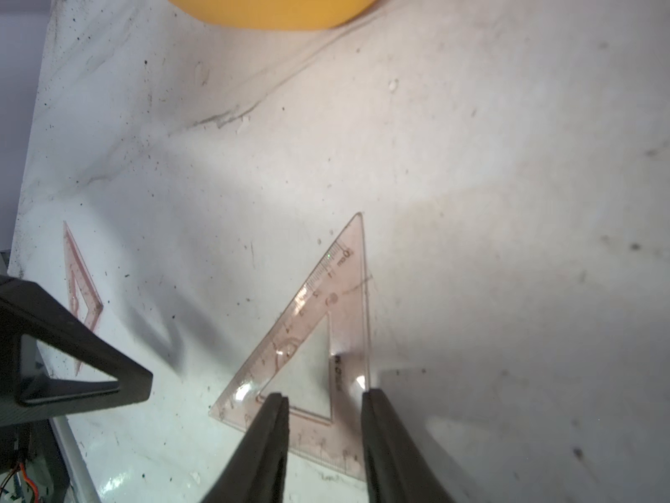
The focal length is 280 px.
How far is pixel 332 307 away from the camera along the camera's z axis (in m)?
0.109

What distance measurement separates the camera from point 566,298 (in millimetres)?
75

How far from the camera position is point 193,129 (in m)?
0.157

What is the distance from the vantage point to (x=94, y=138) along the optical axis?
232mm

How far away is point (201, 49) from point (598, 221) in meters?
0.194

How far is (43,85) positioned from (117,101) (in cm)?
22.2

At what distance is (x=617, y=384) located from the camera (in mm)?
70

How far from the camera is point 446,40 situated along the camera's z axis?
8.9 cm

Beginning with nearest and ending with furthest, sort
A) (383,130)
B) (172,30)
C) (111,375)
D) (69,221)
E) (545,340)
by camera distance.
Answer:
1. (545,340)
2. (383,130)
3. (111,375)
4. (172,30)
5. (69,221)

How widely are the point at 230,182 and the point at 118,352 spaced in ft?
0.323

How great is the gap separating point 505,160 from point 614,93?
2.5 cm

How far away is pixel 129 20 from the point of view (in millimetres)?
206

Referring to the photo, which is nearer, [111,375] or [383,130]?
[383,130]

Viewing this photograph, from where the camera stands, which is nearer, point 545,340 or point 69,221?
point 545,340

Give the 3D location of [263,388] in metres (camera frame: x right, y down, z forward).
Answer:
(-0.032, 0.057, 0.126)

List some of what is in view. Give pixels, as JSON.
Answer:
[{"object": "pinkish see-through triangular set square", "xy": [348, 314]}]

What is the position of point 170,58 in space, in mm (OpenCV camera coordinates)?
(-106, -115, 173)

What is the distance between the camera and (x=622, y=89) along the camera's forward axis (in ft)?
0.229
